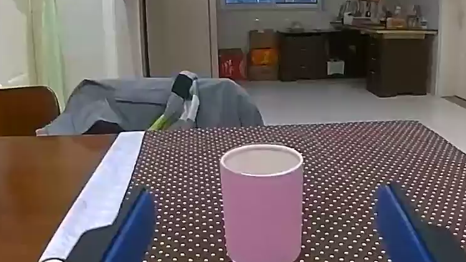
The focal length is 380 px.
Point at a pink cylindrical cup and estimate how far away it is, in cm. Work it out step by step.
Location: (261, 206)
Edge pixels: (222, 207), (302, 207)
Span in pixels = 302 − 222 = 80 px
Real span ≈ 7.7 cm
Depth = focal length × real span / span in pixels = 380 × 7.7 / 80 = 36.6 cm
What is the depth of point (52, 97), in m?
0.891
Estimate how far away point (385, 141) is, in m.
0.708
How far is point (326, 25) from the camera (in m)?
5.159
